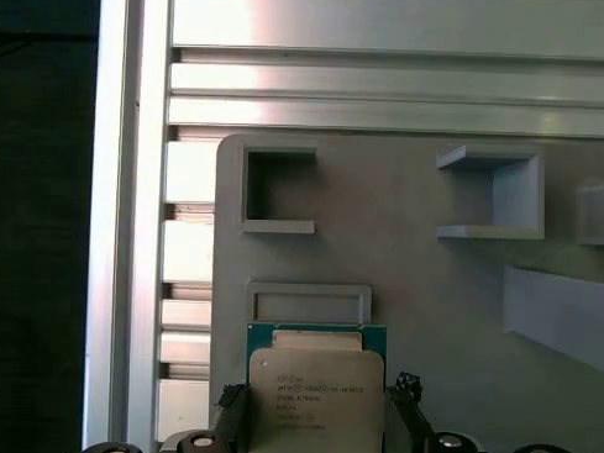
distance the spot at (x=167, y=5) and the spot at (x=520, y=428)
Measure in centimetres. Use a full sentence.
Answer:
The direct distance between the spot at (x=167, y=5) and the spot at (x=520, y=428) works out to 27.3 centimetres.
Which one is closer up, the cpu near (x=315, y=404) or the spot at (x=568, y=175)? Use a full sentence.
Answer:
From the camera's viewpoint, the closer of the cpu near (x=315, y=404) and the spot at (x=568, y=175) is the cpu near (x=315, y=404).
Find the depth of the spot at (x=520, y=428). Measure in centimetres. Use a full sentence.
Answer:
The range from the camera to the spot at (x=520, y=428) is 24.1 centimetres.
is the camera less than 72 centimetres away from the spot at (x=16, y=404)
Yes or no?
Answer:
no
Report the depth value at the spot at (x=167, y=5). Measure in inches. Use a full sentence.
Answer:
In camera coordinates, the spot at (x=167, y=5) has a depth of 9.6 inches.
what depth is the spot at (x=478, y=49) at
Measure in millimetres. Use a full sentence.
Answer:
From the viewpoint of this photo, the spot at (x=478, y=49) is 245 millimetres away.
